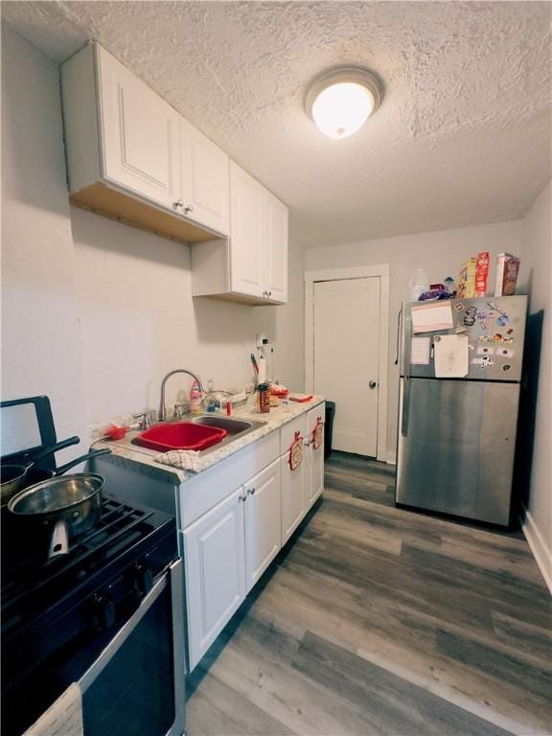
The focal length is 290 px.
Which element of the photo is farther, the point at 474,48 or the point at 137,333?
the point at 137,333

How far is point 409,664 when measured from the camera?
1213mm

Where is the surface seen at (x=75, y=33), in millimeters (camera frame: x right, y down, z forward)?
(-670, -1117, 972)

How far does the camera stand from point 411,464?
226cm

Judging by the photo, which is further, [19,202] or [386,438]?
[386,438]

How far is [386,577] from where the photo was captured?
1.66m

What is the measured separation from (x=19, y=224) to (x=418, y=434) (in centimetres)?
251

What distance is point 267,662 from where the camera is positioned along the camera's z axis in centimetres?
122

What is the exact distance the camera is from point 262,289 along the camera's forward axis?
2.01m

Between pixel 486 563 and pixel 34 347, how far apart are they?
8.46 feet

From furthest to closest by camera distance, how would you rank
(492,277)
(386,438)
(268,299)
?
(386,438)
(492,277)
(268,299)

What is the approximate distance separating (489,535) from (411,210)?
248 centimetres

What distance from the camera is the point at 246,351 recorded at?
2.42 metres

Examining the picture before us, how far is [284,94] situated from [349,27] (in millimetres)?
342

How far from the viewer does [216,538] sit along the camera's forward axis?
1.19 m

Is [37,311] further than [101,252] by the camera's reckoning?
No

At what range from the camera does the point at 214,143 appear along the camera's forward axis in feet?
5.00

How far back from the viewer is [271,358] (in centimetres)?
276

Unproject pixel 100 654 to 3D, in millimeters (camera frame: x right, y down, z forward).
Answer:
(-386, 628, 640)

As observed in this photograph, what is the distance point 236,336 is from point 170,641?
1.77m

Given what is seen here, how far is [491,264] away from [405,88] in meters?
1.94

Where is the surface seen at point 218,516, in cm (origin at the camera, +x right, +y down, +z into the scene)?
(-24, 61, 120)

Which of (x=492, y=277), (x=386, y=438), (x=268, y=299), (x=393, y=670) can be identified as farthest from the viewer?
(x=386, y=438)
